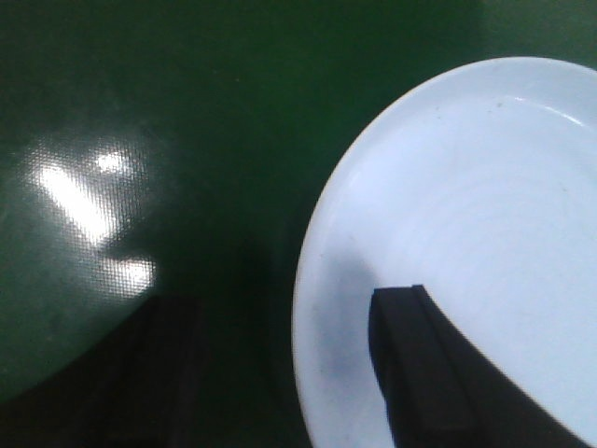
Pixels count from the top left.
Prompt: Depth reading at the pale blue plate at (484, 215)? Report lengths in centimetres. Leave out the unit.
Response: 18.2

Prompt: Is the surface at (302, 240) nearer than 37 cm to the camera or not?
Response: yes

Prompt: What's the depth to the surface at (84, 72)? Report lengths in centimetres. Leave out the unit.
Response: 16.0

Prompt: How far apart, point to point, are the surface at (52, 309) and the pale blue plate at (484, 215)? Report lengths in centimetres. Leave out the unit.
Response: 16.0

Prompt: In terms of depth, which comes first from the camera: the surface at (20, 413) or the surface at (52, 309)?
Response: surface at (20, 413)

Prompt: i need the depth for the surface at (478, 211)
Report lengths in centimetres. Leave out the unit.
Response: 18.2

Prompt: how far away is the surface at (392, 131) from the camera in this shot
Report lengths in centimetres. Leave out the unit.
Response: 17.0

